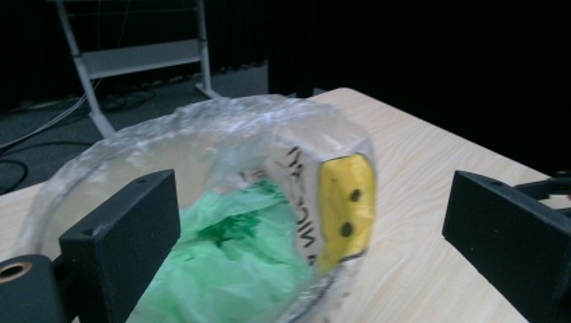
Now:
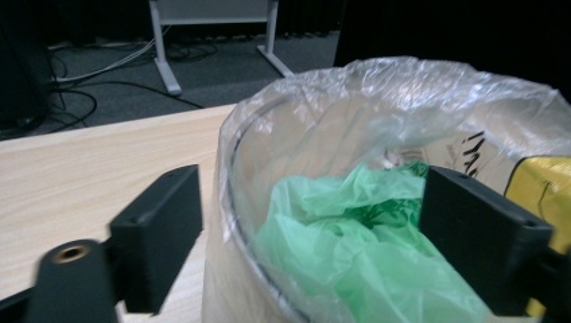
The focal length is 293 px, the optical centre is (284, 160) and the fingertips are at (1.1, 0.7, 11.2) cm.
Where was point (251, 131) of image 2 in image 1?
[83, 183]
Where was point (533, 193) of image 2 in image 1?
[328, 189]
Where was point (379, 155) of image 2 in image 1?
[226, 179]
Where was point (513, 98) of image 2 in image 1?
[305, 117]
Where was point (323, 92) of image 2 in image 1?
[151, 138]
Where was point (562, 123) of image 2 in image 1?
[350, 129]
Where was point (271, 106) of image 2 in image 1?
[104, 159]
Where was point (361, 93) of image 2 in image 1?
[182, 134]
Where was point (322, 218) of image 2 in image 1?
[182, 244]
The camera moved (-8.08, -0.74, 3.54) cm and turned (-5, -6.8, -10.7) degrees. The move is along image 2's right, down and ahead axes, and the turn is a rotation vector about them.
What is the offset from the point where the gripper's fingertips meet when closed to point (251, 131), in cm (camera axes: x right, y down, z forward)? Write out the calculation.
Same point in image 1: (83, 183)
Lens distortion: small
Corrected for the turn = (83, 183) rotated by (5, 6.8, 10.7) degrees = (132, 125)
Parallax in x = 132 − 251 = -119 px
Pixels from centre = 132 − 284 = -152 px
Depth = (focal length × move right − pixels from centre × move ahead) / parallax = (293 × (-8.08) − (-152) × 3.54) / (-119) = (-2367.44 − (-538.08)) / (-119) = -1829.36 / (-119) = 15.4 cm
Right of the camera = (x − centre x) × depth / focal length = (251 − 284) × 15.4 / 293 = -1.7 cm
Down from the camera = (y − centre y) × depth / focal length = (131 − 160) × 15.4 / 293 = -1.5 cm
Offset = (right, down, depth) − fingertips = (-1.7, -1.5, 15.4) − (1.1, 0.7, 11.2) = (-2.8, -2.2, 4.2) cm
Is that point where the fingertips would close? no
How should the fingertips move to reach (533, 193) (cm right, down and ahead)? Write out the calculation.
Same point in image 1: (328, 189)
Lens distortion: small
Corrected for the turn = (328, 189) rotated by (5, 6.8, 10.7) degrees = (360, 175)
Parallax in x = 360 − 533 = -173 px
Pixels from centre = 360 − 284 = 76 px
Depth = (focal length × move right − pixels from centre × move ahead) / parallax = (293 × (-8.08) − 76 × 3.54) / (-173) = (-2367.44 − 269.04) / (-173) = -2636.48 / (-173) = 15.2 cm
Right of the camera ≈ 13.1 cm
Down from the camera ≈ 1.7 cm
Offset = (right, down, depth) − fingertips = (13.1, 1.7, 15.2) − (1.1, 0.7, 11.2) = (12.0, 1.0, 4.0) cm
Is that point where the fingertips would close? no
